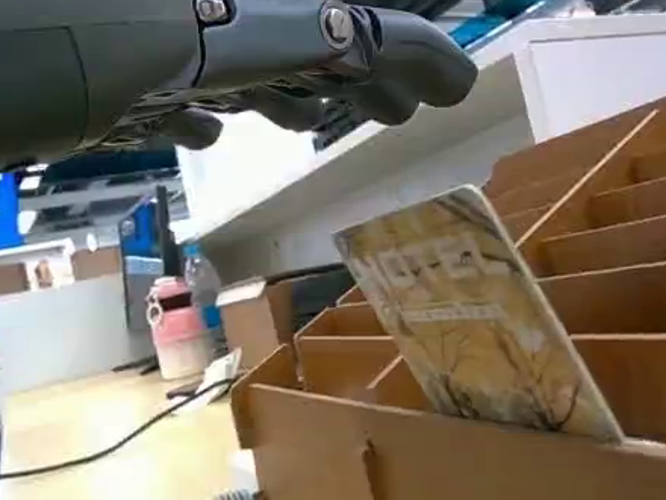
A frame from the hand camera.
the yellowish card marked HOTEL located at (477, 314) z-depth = 4 in
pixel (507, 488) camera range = 4 in
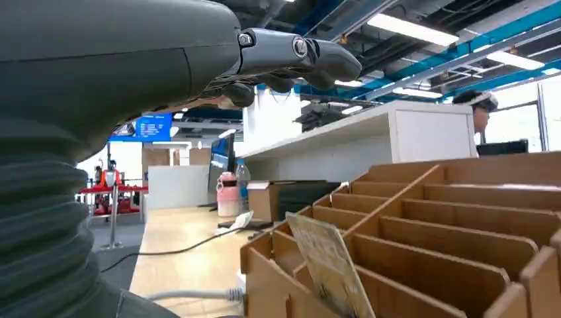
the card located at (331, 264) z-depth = 4 in
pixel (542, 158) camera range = 7 in
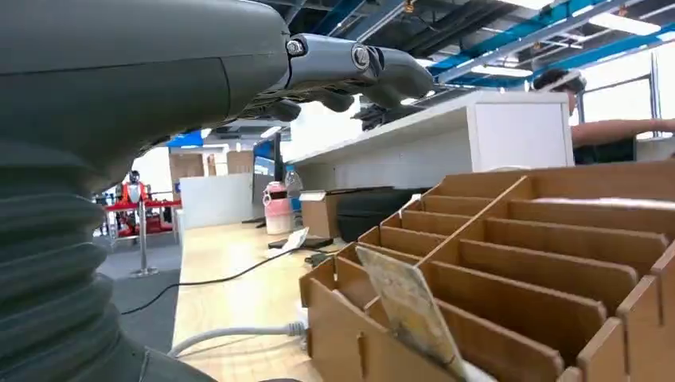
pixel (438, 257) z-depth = 7 in
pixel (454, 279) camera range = 7 in
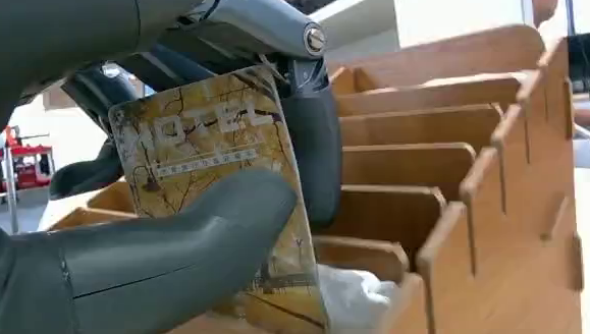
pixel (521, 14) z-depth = 17 in
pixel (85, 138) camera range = 50 in
